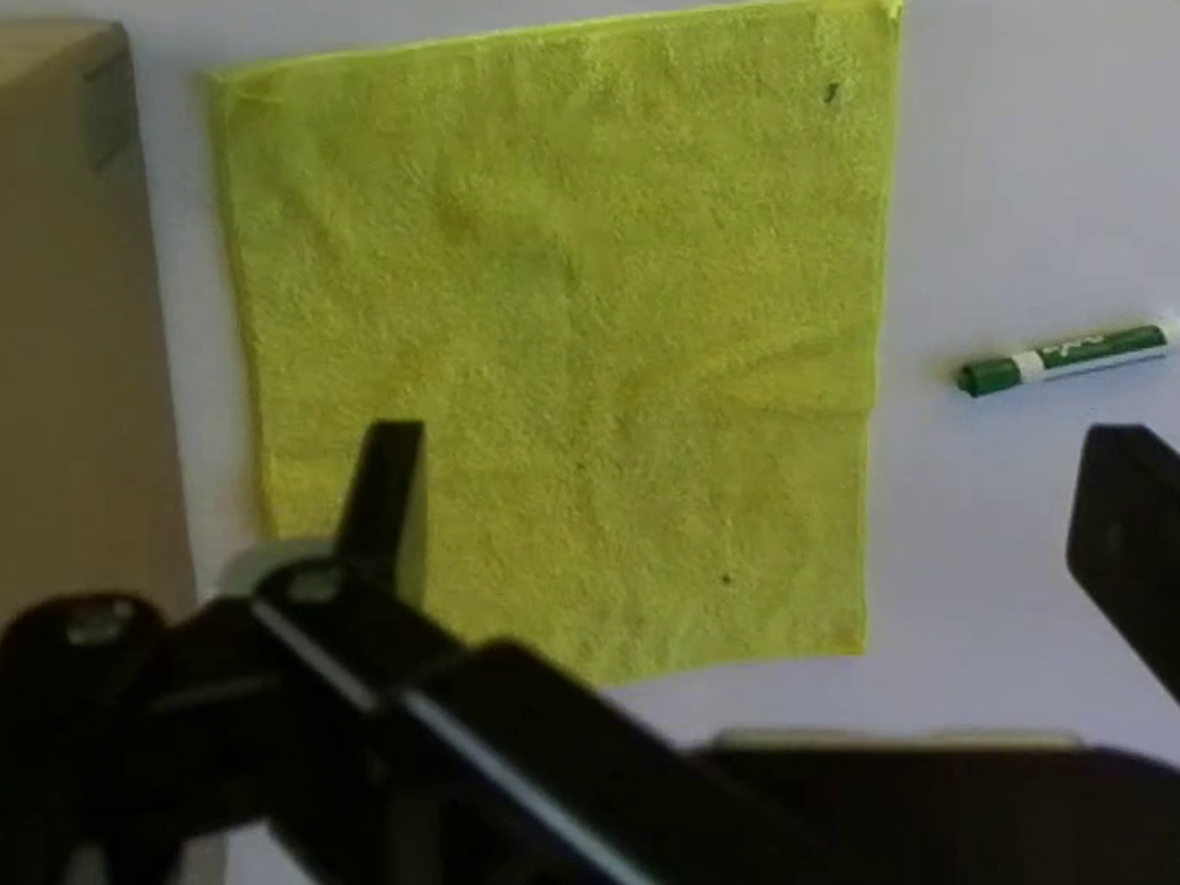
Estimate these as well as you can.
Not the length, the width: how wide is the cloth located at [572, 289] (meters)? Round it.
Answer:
~0.32 m
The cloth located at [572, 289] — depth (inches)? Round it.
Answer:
~23 in
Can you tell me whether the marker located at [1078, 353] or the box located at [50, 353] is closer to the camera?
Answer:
the box
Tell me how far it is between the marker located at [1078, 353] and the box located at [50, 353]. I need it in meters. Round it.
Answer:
~0.49 m
